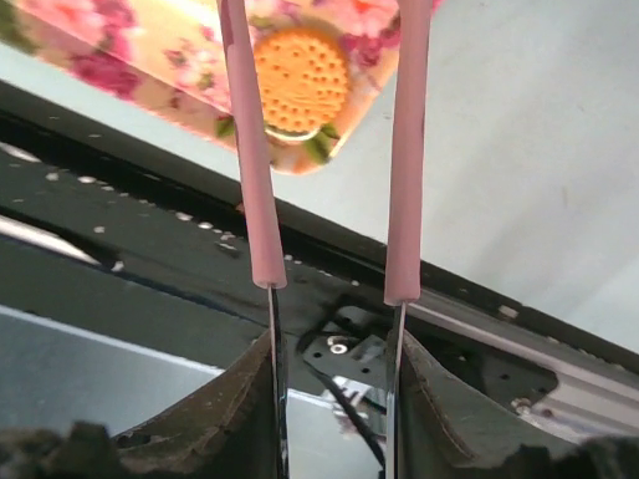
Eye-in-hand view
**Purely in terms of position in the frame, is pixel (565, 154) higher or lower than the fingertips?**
Higher.

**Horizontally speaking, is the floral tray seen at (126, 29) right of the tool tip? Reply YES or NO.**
NO

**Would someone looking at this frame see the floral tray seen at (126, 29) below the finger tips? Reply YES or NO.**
NO.

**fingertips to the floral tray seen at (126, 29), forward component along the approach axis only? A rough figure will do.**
Roughly 15 centimetres.

